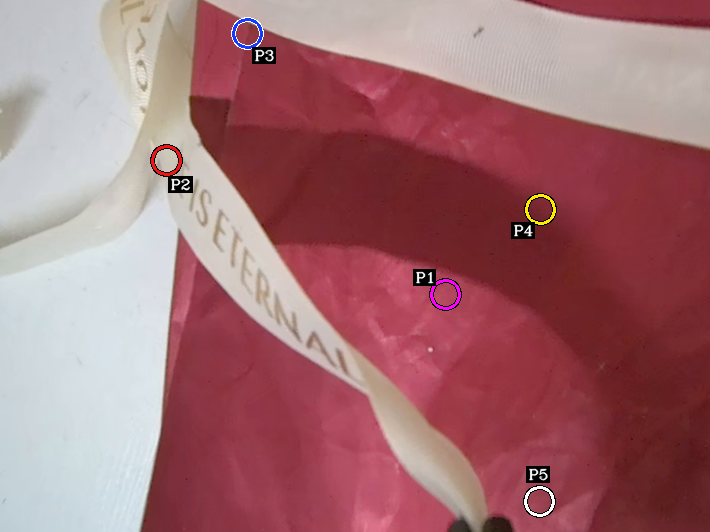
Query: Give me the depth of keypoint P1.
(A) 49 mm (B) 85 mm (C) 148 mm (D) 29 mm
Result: (C) 148 mm
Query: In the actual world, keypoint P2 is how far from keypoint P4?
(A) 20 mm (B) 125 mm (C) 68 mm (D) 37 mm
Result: (B) 125 mm
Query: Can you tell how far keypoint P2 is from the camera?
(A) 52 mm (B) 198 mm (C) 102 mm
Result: (B) 198 mm
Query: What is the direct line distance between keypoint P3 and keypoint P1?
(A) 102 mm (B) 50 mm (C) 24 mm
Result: (A) 102 mm
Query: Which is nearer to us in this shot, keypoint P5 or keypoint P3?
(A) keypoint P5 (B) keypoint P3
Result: (A) keypoint P5
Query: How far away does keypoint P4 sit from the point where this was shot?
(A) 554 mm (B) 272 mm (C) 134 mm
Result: (C) 134 mm
